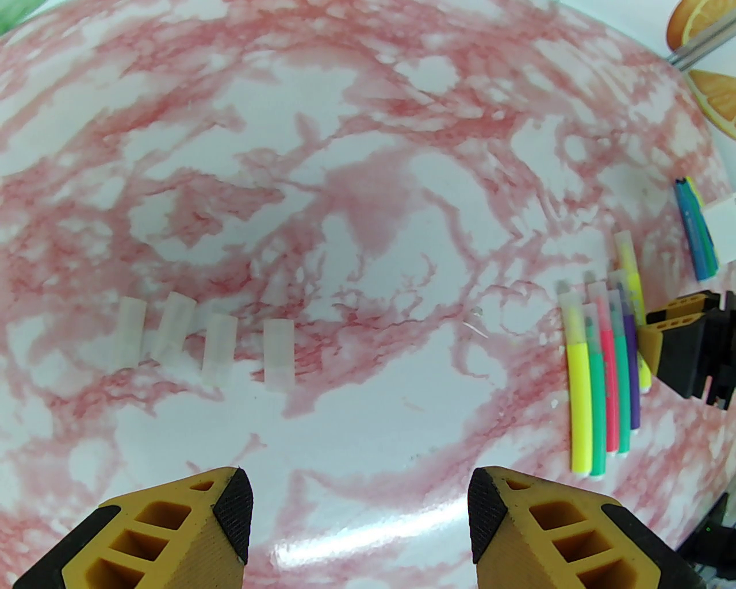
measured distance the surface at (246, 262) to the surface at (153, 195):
70 millimetres
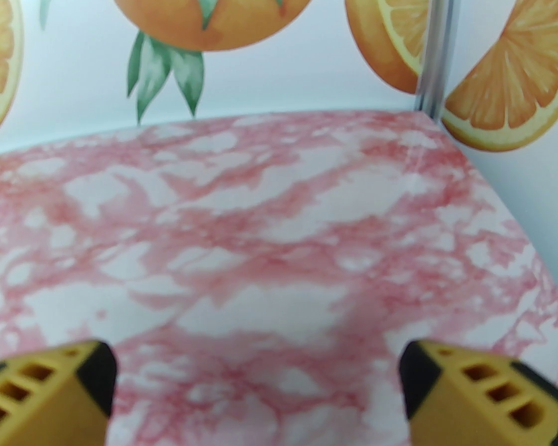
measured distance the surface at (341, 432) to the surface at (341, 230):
157 millimetres
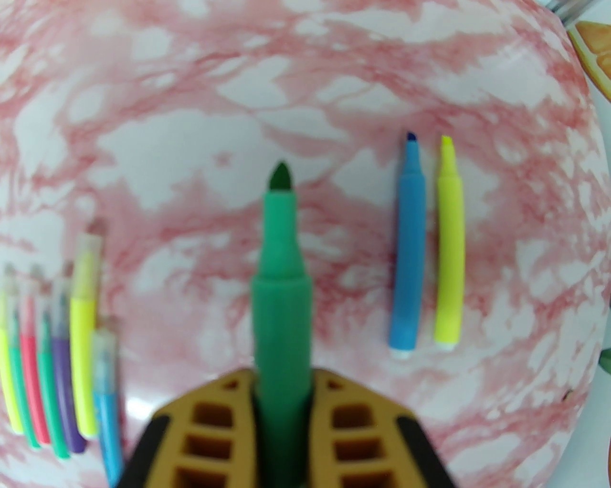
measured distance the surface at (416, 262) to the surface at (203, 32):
184 millimetres
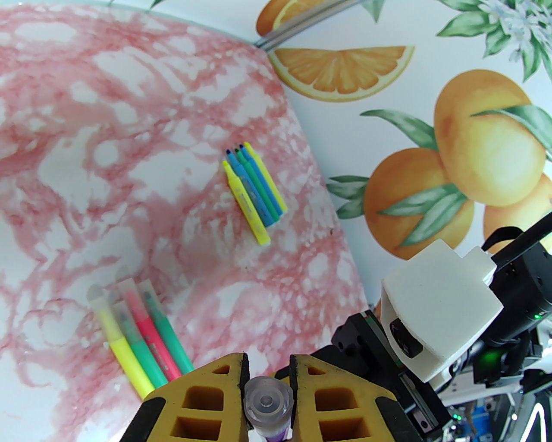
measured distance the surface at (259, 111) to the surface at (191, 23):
216 millimetres
